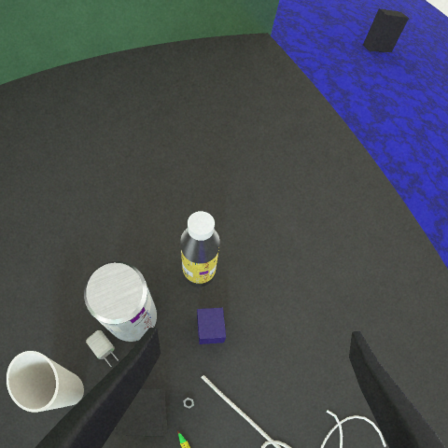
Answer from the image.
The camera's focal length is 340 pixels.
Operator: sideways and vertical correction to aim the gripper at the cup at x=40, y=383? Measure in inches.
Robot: The lateral and vertical move bringing the gripper in line with the cup at x=40, y=383 is 10.9 inches left and 6.2 inches down.
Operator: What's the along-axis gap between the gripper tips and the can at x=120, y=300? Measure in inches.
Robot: Along where the gripper points, the separation between its tips and the can at x=120, y=300 is 6.2 inches.
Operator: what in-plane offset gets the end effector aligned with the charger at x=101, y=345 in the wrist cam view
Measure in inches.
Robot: Getting the TCP in line with the charger at x=101, y=345 takes 8.4 inches left and 5.2 inches down.
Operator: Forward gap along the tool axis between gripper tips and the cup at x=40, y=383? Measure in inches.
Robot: Depth-wise, along the approach, the cup at x=40, y=383 lies in front of the fingers by 4.6 inches.
